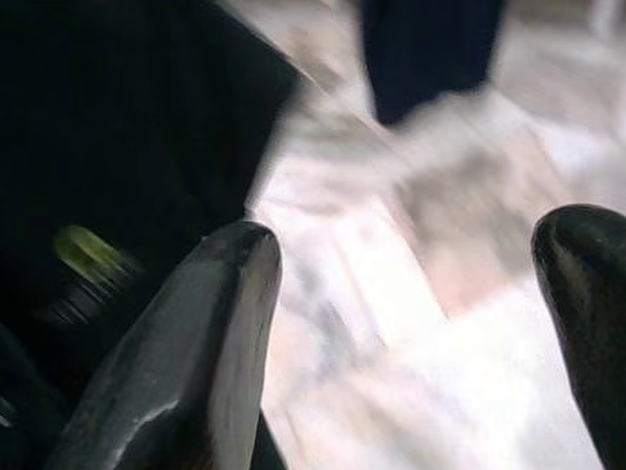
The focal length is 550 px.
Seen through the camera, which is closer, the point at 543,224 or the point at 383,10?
the point at 543,224

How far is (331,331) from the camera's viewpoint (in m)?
0.843

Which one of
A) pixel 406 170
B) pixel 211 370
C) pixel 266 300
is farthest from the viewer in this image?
pixel 406 170

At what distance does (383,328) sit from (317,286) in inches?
5.19

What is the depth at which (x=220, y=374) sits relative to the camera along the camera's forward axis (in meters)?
0.061

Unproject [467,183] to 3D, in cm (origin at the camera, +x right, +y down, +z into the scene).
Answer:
(28.5, -9.5, 99.8)

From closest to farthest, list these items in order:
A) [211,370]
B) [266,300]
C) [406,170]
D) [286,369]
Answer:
[211,370]
[266,300]
[286,369]
[406,170]

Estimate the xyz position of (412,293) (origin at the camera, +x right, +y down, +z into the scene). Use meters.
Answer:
(0.159, 0.094, 0.866)

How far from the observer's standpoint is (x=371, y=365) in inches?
31.58

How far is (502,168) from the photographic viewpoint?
3.322ft

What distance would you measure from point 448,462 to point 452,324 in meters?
0.207

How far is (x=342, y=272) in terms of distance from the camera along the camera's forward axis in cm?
90.6

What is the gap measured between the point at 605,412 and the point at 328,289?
2.685ft

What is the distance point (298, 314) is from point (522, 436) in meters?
0.371

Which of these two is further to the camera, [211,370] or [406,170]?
[406,170]

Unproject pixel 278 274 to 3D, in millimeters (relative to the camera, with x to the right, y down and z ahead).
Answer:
(-6, 7, 100)

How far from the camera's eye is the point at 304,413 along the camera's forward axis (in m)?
0.769

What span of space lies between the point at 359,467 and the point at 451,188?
1.714 ft

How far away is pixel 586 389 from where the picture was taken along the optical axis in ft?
0.257

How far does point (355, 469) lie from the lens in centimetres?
71.5

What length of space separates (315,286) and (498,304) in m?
0.293

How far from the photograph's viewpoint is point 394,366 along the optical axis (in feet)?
2.614
